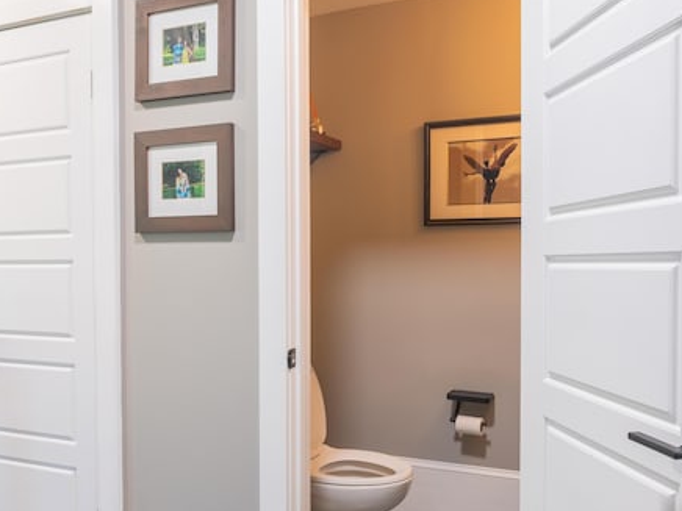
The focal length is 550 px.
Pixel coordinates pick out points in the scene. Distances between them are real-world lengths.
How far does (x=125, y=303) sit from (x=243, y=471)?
69 centimetres

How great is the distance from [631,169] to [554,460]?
0.68 m

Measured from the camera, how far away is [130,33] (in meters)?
1.95

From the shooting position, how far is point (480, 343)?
2.50 meters

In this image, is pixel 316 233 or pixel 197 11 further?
pixel 316 233

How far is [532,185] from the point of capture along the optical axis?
4.33ft

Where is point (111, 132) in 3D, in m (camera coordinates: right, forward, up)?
(-0.75, 1.94, 0.41)

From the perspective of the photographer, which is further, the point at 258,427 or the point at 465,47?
the point at 465,47

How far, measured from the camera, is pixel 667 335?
90 cm

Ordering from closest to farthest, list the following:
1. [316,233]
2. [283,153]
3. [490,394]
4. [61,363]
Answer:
[283,153] < [61,363] < [490,394] < [316,233]

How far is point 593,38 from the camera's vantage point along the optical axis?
3.62 feet

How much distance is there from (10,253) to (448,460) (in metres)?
2.02

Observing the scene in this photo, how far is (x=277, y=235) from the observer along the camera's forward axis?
5.56 feet

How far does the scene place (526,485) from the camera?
134cm

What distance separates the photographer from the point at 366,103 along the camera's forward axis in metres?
2.79

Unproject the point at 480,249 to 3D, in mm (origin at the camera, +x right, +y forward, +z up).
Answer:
(648, 2511, 28)

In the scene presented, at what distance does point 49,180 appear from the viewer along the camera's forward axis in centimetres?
211

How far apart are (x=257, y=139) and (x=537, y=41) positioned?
2.80ft

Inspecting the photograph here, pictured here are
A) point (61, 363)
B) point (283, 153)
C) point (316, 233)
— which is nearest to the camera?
point (283, 153)

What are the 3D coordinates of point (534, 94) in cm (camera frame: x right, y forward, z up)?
(47, 132, 39)

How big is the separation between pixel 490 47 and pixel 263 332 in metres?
1.69

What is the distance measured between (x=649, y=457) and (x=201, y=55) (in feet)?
5.46

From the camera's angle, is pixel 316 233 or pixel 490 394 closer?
pixel 490 394
